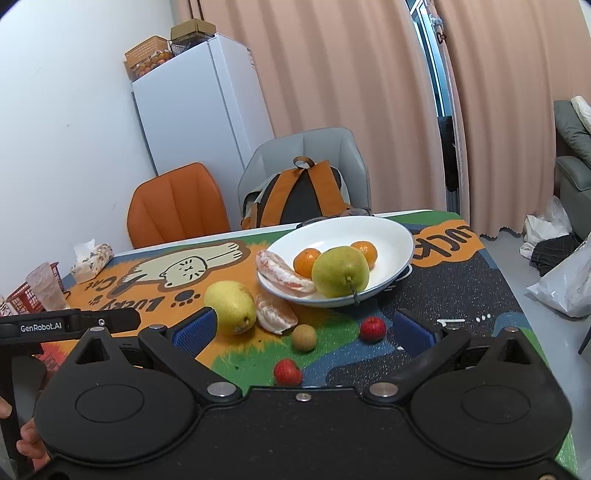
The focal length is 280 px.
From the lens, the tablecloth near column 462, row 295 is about 26.8cm away.
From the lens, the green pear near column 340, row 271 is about 26.1cm away.
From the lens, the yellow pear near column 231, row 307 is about 27.7cm away.
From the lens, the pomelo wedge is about 32.4cm away.
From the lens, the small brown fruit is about 25.7cm away.
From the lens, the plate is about 37.5cm away.
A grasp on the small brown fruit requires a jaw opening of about 2.6cm.
